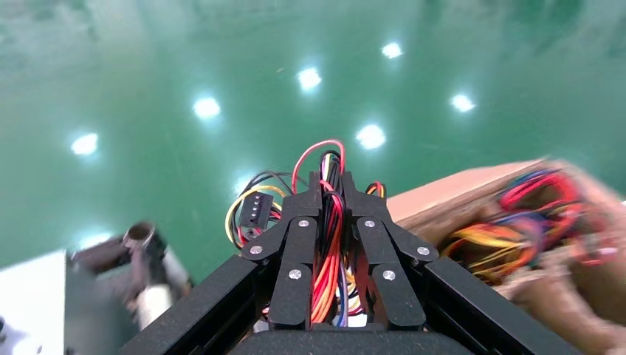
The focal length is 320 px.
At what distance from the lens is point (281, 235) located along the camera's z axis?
0.115 metres

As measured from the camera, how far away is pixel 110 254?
1.035 feet

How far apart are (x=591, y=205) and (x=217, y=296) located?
0.398 m

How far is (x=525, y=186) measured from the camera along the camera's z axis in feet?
1.111

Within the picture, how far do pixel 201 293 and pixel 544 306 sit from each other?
0.342 m

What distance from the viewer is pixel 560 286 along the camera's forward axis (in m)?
0.286

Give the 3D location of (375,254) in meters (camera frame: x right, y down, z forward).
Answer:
(0.020, 0.023, 0.103)

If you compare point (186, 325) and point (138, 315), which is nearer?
point (186, 325)

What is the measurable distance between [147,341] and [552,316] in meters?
0.356

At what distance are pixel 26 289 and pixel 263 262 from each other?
0.216m

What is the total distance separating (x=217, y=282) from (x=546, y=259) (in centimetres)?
32.9

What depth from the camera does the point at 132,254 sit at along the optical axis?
314 millimetres

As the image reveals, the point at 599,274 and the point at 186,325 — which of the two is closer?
the point at 186,325

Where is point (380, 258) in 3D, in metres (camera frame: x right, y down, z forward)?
(0.021, 0.024, 0.101)

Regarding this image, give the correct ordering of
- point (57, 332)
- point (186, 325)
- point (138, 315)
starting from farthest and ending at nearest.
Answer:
1. point (138, 315)
2. point (57, 332)
3. point (186, 325)

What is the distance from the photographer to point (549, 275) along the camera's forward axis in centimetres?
28.9

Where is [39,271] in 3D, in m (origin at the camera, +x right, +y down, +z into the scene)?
(-0.192, 0.064, 0.224)

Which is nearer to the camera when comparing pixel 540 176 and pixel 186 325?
pixel 186 325

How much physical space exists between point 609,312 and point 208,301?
412mm

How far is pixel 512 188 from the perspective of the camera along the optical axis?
13.44 inches

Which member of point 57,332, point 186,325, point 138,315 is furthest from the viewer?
point 138,315

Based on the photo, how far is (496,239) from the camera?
31.1 centimetres

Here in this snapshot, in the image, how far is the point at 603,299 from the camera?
0.321m
